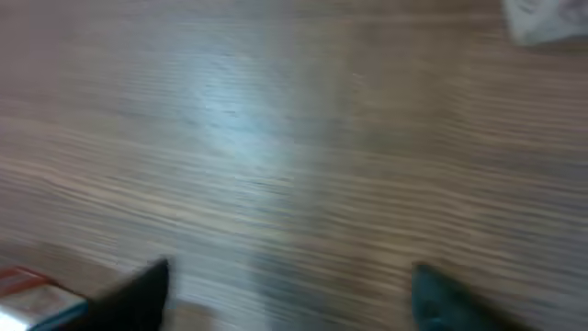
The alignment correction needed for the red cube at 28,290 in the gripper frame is 13.2cm left and 4.8cm down.
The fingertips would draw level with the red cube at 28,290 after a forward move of 3.6cm.
